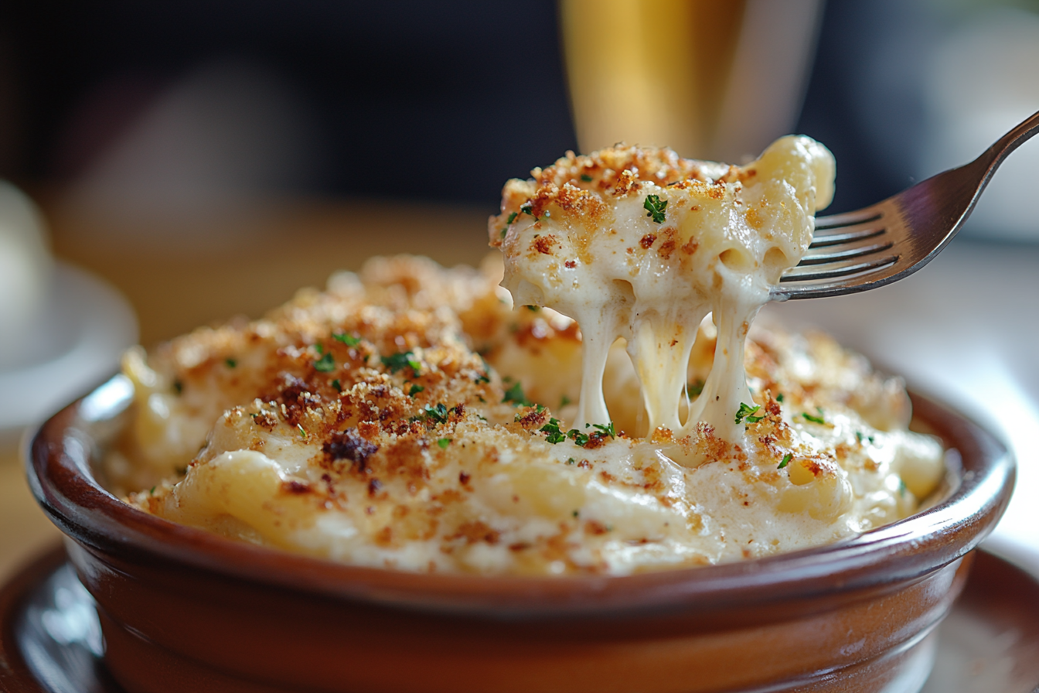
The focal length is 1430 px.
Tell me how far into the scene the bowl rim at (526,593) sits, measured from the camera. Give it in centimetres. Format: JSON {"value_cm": 18.9}
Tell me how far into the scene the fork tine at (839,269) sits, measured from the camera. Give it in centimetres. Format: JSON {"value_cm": 23.5}
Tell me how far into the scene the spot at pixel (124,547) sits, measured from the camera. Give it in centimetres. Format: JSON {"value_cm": 20.8}
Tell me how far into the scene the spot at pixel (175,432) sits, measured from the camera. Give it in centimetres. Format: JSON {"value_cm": 26.2}
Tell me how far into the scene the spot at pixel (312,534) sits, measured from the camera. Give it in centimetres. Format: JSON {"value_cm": 20.6}
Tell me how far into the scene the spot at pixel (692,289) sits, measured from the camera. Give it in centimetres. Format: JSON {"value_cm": 22.5}
